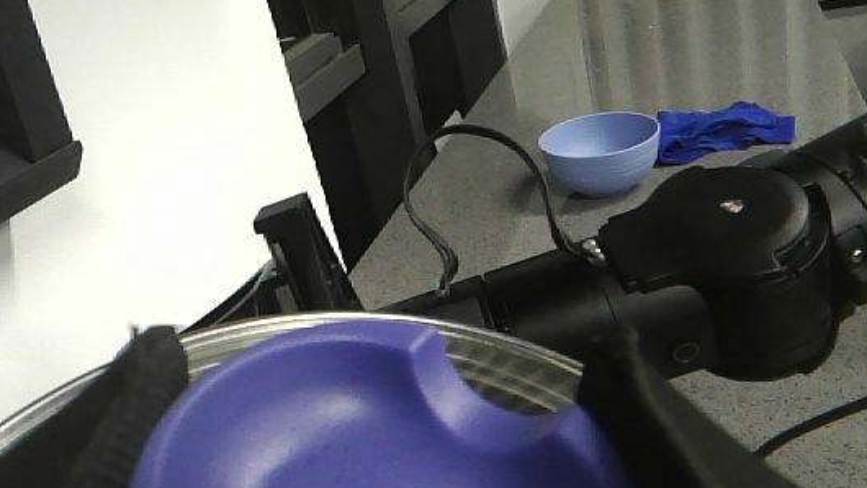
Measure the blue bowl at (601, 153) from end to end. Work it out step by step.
Real size ≈ 12.9 cm
Edge pixels: (548, 165), (658, 143)
Apparent size = √((658 − 548)² + (165 − 143)²) = 112 px
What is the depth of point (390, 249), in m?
0.978
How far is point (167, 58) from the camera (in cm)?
67.4
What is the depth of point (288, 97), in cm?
85.3
